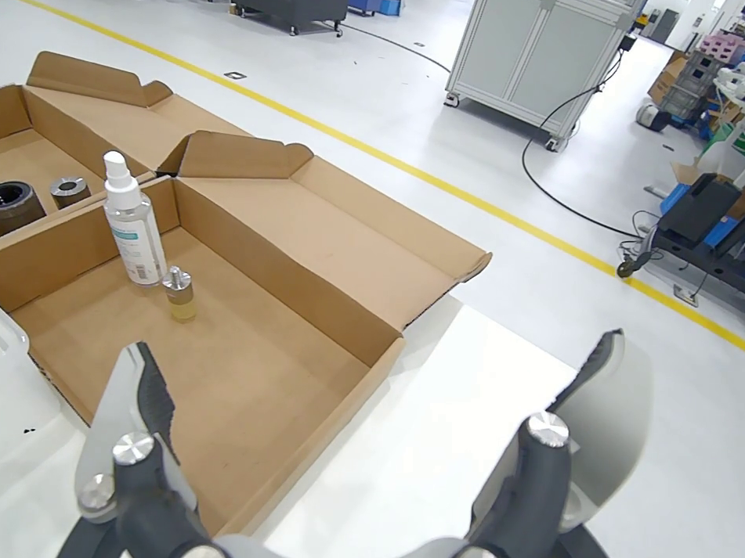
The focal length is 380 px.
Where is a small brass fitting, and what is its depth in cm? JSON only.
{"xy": [181, 299], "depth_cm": 36.6}
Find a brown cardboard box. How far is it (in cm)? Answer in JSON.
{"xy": [308, 358], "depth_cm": 38.7}
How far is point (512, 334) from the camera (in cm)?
47.7
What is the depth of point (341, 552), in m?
0.286
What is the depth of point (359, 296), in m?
0.370
